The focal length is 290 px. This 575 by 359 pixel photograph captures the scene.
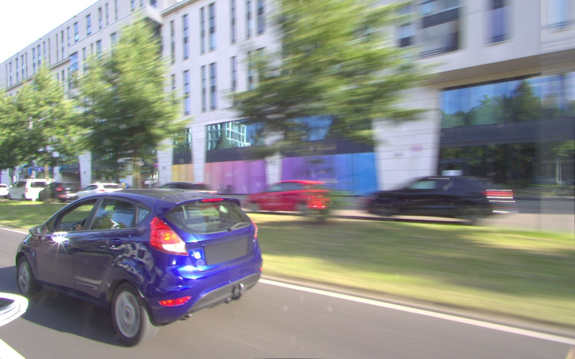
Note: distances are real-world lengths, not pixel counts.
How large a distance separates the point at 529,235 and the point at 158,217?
7885mm

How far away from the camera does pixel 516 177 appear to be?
17.1m

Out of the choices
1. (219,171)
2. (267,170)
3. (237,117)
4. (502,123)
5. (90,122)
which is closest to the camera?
(237,117)

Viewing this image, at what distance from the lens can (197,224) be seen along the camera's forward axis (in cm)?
262

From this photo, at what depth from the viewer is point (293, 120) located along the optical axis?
8172mm

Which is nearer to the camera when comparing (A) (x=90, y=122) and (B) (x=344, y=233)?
(B) (x=344, y=233)

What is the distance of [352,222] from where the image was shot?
950cm

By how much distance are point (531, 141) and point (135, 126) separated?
2093 centimetres

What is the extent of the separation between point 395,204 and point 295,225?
3555 millimetres

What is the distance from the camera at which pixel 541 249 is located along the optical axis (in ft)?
19.7

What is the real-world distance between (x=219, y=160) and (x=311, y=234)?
75.8ft

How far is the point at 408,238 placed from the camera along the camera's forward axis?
7097mm

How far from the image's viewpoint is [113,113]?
1290 cm

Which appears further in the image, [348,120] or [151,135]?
[151,135]

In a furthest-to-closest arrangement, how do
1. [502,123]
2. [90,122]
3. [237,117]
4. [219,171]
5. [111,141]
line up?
[219,171], [502,123], [111,141], [90,122], [237,117]

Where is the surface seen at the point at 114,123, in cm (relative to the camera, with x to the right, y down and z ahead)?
(-769, -263, 1303)

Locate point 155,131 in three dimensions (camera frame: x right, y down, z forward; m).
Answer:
(-6.11, -2.36, 13.57)

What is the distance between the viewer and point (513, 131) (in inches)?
675

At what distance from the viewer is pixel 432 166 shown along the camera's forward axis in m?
19.3

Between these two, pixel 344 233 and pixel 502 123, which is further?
pixel 502 123

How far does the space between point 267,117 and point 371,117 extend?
3.07m

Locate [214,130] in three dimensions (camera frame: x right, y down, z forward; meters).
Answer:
(-7.36, -5.31, 29.68)

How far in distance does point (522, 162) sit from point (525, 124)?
2130 millimetres
